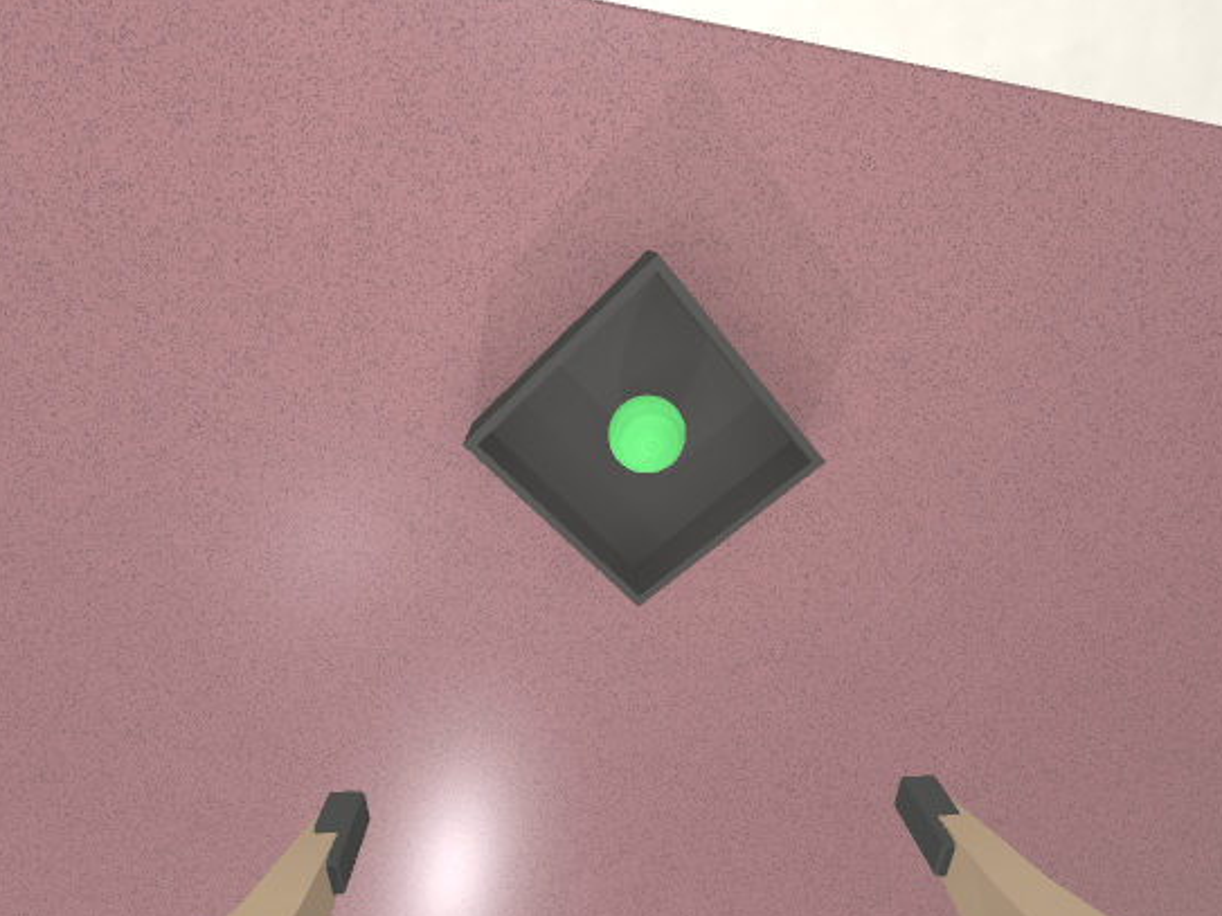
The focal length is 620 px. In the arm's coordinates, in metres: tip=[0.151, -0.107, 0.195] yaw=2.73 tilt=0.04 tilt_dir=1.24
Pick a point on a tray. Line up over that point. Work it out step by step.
Tray: pixel (581, 403)
Spot straight below the gripper: (587, 405)
Gap right in the image ~ -0.004 m
Gap up in the image ~ 0.001 m
Image right, in the arm's axes = (cos(yaw), sin(yaw)) = (cos(2.73), sin(2.73)) = (-0.916, 0.400)
Image up, in the arm's axes = (-sin(yaw), cos(yaw)) = (-0.400, -0.916)
Move = gap right * image right + gap up * image up = -0.004 * (-0.916, 0.400) + 0.001 * (-0.400, -0.916) = (0.003, -0.003) m
New position = tip + move = (0.151, -0.107) + (0.003, -0.003) = (0.154, -0.110) m
Length of the move = sqrt(0.003**2 + (-0.003)**2) = 0.004 m
Lined up to begin with (within 0.02 m)? 0.004 < 0.02, so yes
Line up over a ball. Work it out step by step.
Ball: pixel (647, 433)
Spot straight below the gripper: (587, 405)
Gap right in the image ~ 0.028 m
Gap up in the image ~ -0.004 m
Image right, in the arm's axes = (cos(yaw), sin(yaw)) = (cos(2.73), sin(2.73)) = (-0.916, 0.400)
Image up, in the arm's axes = (-sin(yaw), cos(yaw)) = (-0.400, -0.916)
Move = gap right * image right + gap up * image up = 0.028 * (-0.916, 0.400) + (-0.004) * (-0.400, -0.916) = (-0.024, 0.015) m
New position = tip + move = (0.151, -0.107) + (-0.024, 0.015) = (0.127, -0.092) m
Length of the move = sqrt((-0.024)**2 + 0.015**2) = 0.028 m
Lined up to begin with (within 0.02 m)? 0.028 >= 0.02, so no
